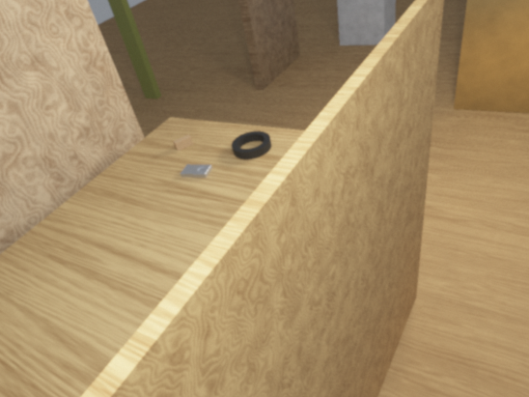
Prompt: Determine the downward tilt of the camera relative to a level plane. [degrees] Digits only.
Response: 37

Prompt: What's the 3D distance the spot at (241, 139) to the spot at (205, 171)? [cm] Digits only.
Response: 16

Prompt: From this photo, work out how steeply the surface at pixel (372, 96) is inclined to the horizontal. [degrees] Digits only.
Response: 90

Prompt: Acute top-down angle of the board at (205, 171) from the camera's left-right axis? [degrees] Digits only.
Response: 18

